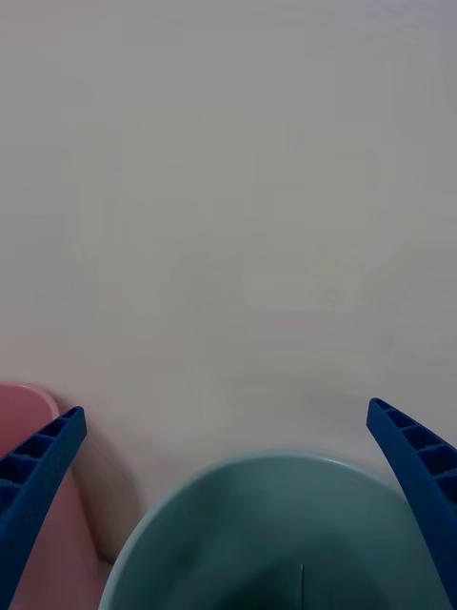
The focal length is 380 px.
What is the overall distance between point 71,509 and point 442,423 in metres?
0.267

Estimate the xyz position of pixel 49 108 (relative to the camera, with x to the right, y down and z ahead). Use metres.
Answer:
(-0.096, -0.109, 0.202)

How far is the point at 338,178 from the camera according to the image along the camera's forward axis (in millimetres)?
169

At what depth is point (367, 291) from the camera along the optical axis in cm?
18.3

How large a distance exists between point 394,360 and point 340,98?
5.03 inches

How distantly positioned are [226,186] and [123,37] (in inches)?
3.34

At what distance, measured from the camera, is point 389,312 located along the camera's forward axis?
0.184m

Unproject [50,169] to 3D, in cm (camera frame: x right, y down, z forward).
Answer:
(-10.1, -8.1, 21.6)

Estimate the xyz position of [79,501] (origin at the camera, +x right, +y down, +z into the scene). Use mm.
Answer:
(-124, 165, 316)

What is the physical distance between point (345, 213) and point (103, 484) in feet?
0.989

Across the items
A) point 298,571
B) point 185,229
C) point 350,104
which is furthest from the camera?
point 298,571

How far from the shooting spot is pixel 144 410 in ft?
0.895

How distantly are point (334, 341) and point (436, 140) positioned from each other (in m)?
0.103

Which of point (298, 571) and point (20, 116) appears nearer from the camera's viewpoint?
point (20, 116)

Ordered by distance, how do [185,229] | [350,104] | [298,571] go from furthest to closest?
[298,571] → [185,229] → [350,104]

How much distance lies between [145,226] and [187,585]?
0.215 m

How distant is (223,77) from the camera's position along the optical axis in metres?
0.169

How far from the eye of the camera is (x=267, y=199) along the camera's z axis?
0.183 metres

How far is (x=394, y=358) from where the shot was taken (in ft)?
0.632

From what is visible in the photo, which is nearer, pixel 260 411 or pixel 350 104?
pixel 350 104

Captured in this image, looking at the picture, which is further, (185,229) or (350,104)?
(185,229)

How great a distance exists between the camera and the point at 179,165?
0.190m

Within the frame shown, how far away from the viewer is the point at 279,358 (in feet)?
0.707
